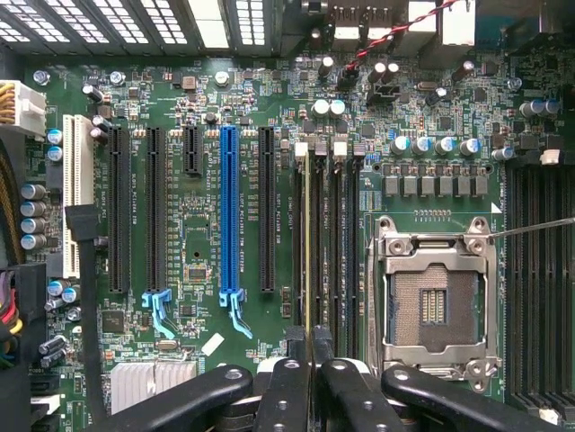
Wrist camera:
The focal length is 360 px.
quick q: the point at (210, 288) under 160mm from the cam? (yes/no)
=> No
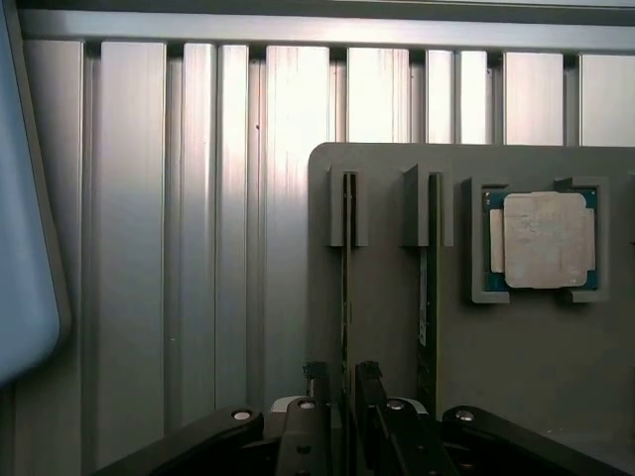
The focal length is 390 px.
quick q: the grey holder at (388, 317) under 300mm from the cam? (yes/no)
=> Yes
